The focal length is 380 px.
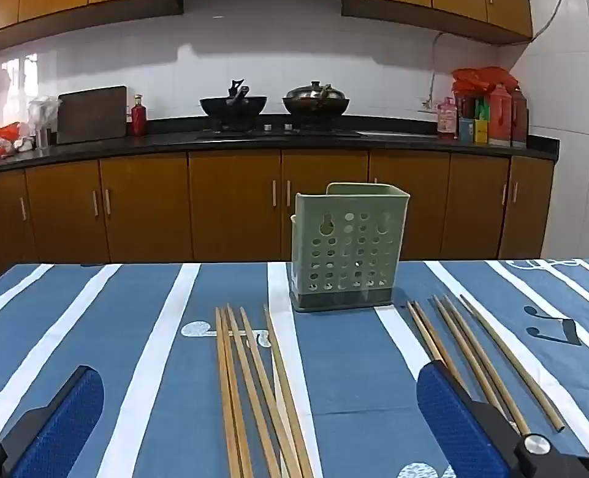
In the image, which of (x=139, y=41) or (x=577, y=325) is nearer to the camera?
(x=577, y=325)

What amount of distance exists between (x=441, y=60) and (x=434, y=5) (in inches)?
19.56

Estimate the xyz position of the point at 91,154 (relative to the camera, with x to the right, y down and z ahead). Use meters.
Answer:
(-0.829, -0.361, 1.374)

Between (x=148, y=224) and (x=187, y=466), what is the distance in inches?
55.55

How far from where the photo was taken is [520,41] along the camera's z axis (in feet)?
5.94

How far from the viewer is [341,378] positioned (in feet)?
1.08

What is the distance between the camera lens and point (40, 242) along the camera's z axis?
143.4 cm

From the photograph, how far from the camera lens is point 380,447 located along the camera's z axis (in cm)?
24.7

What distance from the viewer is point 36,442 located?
61 mm

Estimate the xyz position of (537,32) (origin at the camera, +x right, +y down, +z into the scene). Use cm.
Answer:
(147.3, -124.2, 166.1)

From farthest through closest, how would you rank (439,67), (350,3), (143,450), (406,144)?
(439,67), (350,3), (406,144), (143,450)

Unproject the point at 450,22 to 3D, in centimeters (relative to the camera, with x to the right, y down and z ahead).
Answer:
(91.8, -124.0, 178.4)

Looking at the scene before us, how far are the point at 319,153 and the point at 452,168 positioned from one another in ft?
2.14

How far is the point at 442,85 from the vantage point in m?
2.09

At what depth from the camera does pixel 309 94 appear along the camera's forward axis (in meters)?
1.66

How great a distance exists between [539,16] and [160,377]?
2.52m

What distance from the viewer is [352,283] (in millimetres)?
451

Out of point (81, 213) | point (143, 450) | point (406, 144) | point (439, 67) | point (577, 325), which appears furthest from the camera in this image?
point (439, 67)

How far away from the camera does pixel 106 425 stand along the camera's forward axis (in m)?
0.25

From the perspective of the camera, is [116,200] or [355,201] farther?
[116,200]

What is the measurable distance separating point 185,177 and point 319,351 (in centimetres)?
125.3

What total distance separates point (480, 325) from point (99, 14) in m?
2.03

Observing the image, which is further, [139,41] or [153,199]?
[139,41]
